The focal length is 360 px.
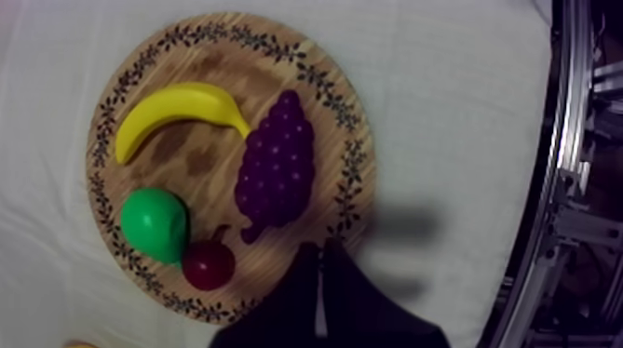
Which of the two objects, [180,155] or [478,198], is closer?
[478,198]

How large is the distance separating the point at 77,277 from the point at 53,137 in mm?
192

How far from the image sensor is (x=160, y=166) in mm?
365

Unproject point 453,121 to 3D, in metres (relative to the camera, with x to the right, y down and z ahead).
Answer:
(0.136, -0.050, 0.323)

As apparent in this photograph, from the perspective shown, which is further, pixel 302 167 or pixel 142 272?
pixel 142 272

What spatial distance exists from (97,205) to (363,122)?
1.038 feet

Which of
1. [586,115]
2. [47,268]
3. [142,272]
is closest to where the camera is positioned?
[586,115]

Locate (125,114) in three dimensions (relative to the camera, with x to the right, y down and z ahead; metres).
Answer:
(-0.208, -0.066, 0.361)

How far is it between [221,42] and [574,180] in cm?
38.9

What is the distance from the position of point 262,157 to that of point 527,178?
0.260 meters

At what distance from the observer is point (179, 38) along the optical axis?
34.3cm

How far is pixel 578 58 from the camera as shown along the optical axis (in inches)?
11.42

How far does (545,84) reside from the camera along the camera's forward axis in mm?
306

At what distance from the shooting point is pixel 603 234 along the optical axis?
0.928ft

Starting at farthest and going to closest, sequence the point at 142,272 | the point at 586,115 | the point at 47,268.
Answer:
the point at 47,268
the point at 142,272
the point at 586,115

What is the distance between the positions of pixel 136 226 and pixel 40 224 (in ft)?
0.786

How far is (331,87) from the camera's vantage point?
1.068ft

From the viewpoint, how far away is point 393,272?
34.0 cm

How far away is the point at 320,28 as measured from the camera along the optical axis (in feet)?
1.092

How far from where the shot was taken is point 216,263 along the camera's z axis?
324 millimetres

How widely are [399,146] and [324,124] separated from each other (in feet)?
0.242

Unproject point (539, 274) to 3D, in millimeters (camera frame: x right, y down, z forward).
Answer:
(241, 106, 313)

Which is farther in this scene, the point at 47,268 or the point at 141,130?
the point at 47,268
